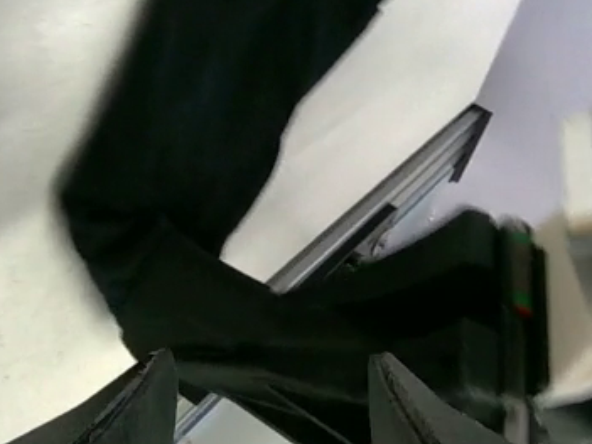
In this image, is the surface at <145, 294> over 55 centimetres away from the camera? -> No
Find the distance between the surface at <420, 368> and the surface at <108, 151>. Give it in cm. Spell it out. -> Twelve centimetres
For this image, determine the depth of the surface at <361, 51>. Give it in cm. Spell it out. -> Thirty-six centimetres
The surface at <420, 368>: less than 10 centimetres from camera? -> No
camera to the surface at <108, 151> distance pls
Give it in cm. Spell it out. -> Twenty-one centimetres
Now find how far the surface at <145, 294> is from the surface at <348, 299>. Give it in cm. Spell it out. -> Seven centimetres
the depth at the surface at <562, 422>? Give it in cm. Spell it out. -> Twenty-one centimetres
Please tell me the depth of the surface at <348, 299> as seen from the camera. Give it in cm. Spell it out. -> Twenty-two centimetres
